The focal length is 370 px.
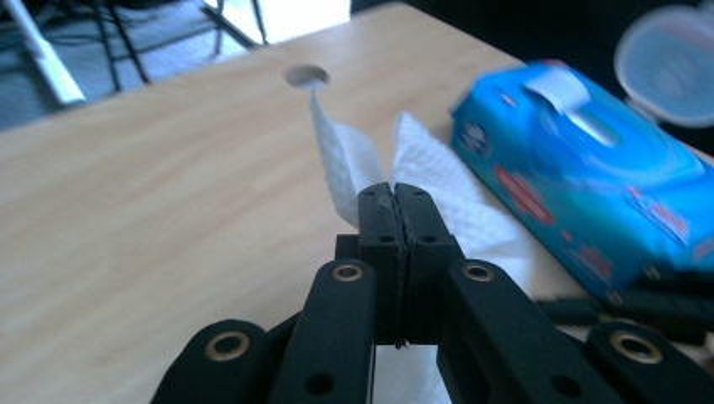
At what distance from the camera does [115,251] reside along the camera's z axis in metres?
0.255

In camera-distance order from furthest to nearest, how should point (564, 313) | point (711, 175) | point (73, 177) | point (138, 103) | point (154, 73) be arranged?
point (154, 73) → point (138, 103) → point (73, 177) → point (711, 175) → point (564, 313)

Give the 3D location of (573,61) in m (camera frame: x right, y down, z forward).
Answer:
(0.660, -0.431, 1.107)

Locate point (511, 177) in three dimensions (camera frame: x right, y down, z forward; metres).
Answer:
(0.122, -0.020, 0.288)

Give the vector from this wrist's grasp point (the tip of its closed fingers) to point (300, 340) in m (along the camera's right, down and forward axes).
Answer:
(-0.018, 0.013, -0.059)

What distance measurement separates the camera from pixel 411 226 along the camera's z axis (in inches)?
3.39

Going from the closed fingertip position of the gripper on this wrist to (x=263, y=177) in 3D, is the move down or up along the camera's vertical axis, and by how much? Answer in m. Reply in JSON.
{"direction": "up", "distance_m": 0.029}

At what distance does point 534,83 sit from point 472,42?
0.769ft

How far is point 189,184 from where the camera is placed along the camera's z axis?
0.299 metres

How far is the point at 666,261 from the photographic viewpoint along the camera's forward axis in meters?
0.204

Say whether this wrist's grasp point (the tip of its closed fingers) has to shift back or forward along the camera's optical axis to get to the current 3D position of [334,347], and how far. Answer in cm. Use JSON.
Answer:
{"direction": "back", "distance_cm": 6.0}

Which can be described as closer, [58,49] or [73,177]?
[73,177]

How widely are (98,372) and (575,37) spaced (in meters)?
1.318

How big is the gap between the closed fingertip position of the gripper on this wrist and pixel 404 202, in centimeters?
1.7

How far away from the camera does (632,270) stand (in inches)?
8.83

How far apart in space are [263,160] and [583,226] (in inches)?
9.98

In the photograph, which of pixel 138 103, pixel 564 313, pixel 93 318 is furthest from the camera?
pixel 138 103

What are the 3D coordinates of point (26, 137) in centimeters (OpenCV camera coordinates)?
(-29.1, -5.7, 31.9)

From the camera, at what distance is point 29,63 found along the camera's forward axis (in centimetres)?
136.6

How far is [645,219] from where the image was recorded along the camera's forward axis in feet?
0.730

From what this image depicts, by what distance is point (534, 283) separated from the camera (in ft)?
0.873

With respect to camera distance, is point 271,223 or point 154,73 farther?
point 154,73

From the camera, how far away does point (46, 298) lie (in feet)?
0.756

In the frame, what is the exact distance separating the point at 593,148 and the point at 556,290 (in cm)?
10.4

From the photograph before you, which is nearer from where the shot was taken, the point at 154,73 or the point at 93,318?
the point at 93,318

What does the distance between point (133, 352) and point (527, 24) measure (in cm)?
134.7

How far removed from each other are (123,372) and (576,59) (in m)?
1.310
